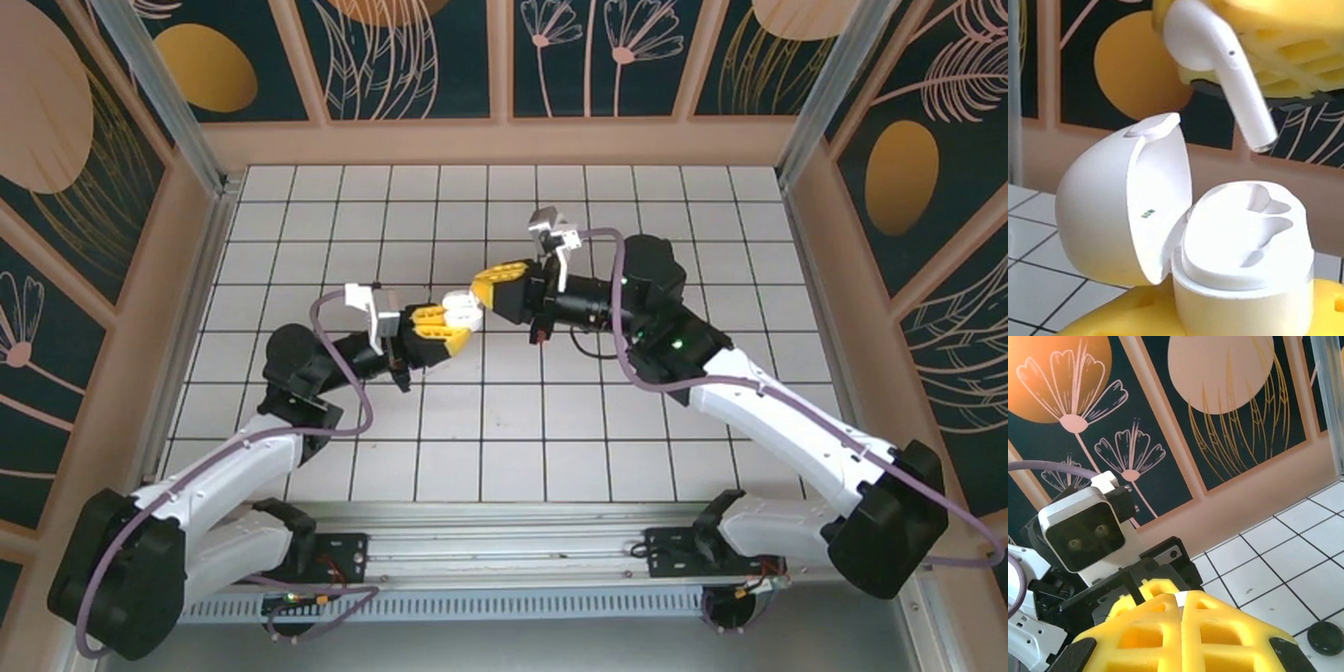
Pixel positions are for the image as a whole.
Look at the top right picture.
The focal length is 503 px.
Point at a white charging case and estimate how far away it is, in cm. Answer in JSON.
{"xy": [1240, 311], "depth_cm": 6.4}
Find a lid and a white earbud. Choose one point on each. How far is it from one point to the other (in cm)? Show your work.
Lid: at (1116, 201), depth ≈ 6.7 cm
White earbud: at (1216, 60), depth ≈ 9.2 cm
Offset in the image plane ≈ 2.6 cm
Depth offset = 9.2 - 6.7 = 2.5 cm
Distance = √(offset in the image plane² + depth offset²) = √(2.6² + 2.5²) = 3.6 cm
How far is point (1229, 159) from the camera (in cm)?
80.8
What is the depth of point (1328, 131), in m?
0.759
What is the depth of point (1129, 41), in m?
0.806
